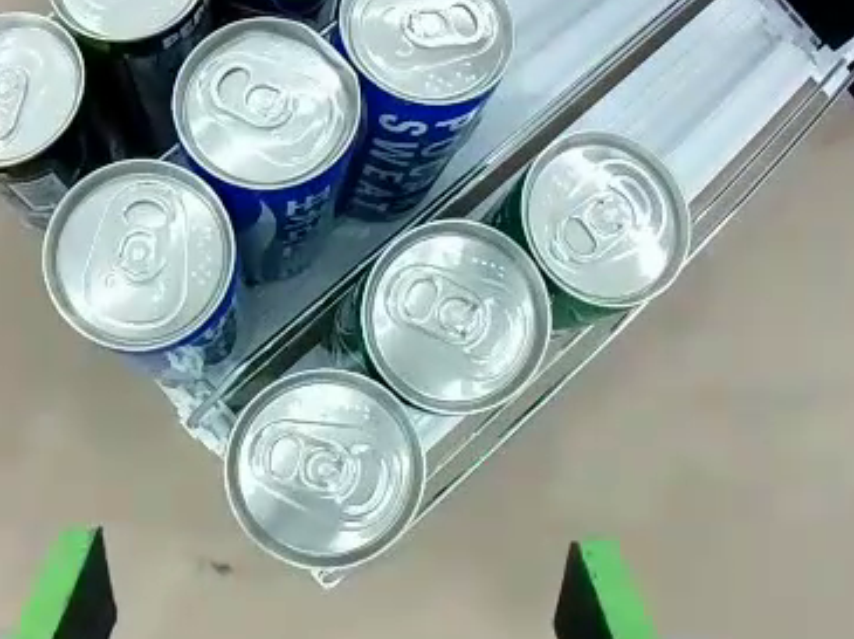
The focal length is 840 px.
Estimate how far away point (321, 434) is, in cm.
21.4
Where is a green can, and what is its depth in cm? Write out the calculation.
Position in the image: (597, 209)
Edges: (551, 145), (643, 301)
Span in pixels = √((643 − 551)² + (301 − 145)²) = 181 px
Actual span ≈ 5.1 cm
Depth = focal length × actual span ÷ span in pixels = 840 × 5.1 ÷ 181 = 23.7 cm
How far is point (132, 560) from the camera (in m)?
0.344
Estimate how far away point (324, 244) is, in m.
0.336
